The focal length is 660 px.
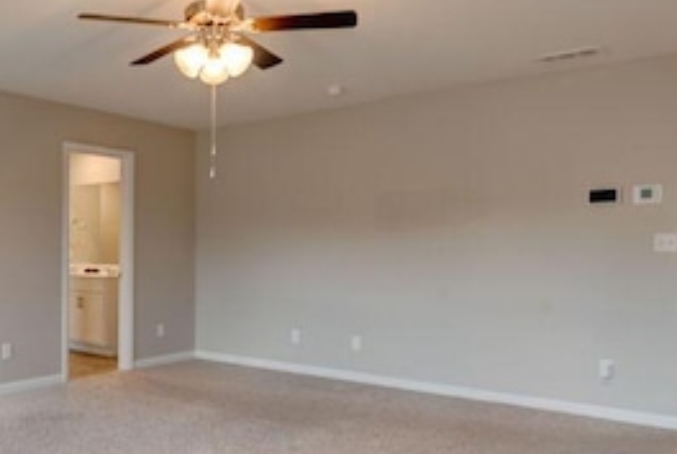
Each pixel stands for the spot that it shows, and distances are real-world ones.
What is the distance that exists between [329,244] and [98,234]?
2902 mm

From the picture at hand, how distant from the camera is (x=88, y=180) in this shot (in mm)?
7436

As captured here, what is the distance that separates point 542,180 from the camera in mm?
5543

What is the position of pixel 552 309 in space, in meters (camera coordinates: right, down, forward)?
(1.48, 0.62, 5.50)

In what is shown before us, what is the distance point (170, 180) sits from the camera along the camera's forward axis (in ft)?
22.0

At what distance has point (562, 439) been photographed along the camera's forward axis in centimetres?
464

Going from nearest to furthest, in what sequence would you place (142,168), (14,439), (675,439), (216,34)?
(216,34), (14,439), (675,439), (142,168)

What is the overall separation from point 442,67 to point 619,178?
1447 millimetres

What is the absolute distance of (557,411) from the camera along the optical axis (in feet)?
17.7

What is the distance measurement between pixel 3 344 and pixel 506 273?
4037 millimetres

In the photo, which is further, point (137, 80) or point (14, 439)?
point (137, 80)

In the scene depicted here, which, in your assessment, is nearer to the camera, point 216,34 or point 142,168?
point 216,34

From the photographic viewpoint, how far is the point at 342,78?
5226 millimetres

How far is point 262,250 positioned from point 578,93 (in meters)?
3.00

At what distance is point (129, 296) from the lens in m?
6.15

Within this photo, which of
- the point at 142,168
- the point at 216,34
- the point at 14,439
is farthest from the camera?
the point at 142,168

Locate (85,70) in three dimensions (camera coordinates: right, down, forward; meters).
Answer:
(-1.84, -1.14, 4.50)

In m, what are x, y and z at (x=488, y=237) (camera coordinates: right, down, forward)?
(1.08, 0.09, 5.72)

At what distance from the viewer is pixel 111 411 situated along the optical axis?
4548 mm

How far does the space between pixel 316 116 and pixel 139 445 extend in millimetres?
3641

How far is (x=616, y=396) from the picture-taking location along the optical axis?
5.29 m

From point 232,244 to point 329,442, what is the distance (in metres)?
3.06

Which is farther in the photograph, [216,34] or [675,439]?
[675,439]
